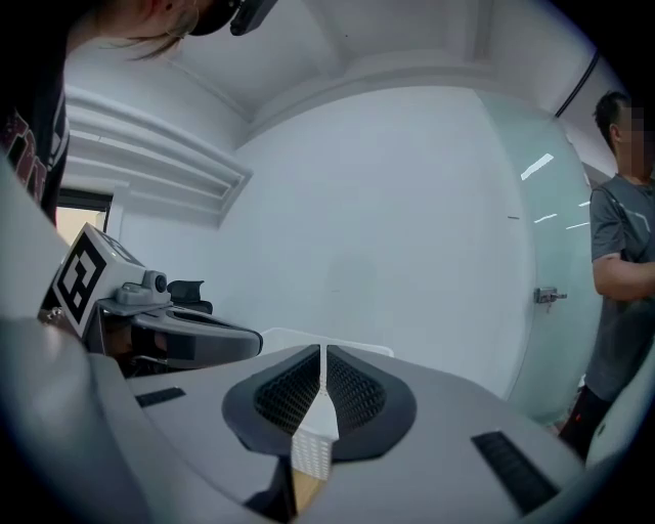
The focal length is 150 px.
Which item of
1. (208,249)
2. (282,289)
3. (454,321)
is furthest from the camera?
(208,249)

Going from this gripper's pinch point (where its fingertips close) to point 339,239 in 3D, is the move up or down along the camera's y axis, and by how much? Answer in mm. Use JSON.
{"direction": "up", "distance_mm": 206}

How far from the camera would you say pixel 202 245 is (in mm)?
1290

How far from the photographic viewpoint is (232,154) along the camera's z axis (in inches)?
54.69

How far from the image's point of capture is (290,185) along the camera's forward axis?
104.1cm

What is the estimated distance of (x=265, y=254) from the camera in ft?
3.677

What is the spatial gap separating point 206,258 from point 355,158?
62.67 inches

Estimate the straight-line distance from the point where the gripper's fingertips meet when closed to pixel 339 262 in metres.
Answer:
0.802

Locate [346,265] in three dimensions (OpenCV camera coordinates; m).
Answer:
(0.119, -0.002, 0.883)

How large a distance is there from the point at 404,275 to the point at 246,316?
49.18 inches

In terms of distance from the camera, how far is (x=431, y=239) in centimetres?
70.4

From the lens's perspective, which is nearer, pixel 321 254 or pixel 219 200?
pixel 321 254

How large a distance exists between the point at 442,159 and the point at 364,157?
0.463 meters

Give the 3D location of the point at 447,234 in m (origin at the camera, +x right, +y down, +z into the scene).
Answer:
(0.626, -0.160, 0.668)

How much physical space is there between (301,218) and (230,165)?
0.819 meters

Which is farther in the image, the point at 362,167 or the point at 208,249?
the point at 208,249

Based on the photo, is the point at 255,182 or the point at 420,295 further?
the point at 255,182

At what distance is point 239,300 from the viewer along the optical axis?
1.245 metres

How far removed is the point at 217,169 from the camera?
1.076 meters

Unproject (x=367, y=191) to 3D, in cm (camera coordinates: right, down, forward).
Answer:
(24.5, -43.0, 83.2)

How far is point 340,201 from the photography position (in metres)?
0.897

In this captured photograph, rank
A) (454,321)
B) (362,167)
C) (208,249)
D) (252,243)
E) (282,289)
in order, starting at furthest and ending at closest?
(208,249) → (252,243) → (282,289) → (362,167) → (454,321)

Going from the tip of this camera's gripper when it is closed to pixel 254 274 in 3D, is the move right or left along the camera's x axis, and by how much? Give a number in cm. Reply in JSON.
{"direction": "left", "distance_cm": 55.9}

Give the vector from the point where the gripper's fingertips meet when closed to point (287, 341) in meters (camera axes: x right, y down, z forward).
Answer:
(-0.115, 0.187, 0.351)

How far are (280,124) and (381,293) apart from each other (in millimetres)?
1645

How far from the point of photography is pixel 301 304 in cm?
99.8

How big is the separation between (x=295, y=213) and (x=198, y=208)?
41.97 inches
